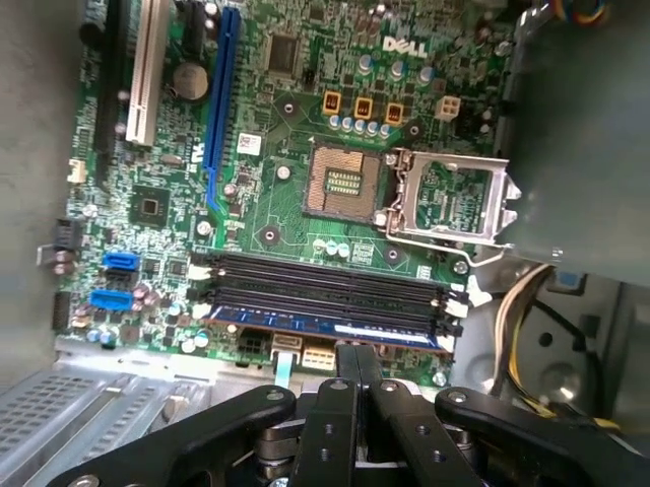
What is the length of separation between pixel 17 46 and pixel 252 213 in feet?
0.441

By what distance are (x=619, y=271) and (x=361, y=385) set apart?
0.335 feet

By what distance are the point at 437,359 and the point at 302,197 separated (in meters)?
0.132

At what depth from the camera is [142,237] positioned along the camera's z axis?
0.236 meters

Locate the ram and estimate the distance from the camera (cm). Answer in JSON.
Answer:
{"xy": [331, 326], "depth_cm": 23.0}

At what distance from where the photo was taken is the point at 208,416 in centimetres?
10.0

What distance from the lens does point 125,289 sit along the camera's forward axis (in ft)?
0.780

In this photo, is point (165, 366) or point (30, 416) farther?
point (165, 366)

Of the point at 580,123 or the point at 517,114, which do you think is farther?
the point at 517,114

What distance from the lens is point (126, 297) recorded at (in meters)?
0.234

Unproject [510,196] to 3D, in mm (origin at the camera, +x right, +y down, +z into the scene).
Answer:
(100, -28, 216)

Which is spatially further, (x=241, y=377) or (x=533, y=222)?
(x=241, y=377)

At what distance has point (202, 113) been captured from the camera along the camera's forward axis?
0.231m

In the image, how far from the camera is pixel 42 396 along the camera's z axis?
213 mm

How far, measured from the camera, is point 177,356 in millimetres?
257

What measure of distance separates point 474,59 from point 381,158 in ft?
0.264

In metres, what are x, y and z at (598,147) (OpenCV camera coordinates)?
(0.113, -0.042, 0.164)

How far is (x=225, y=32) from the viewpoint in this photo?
0.218 metres
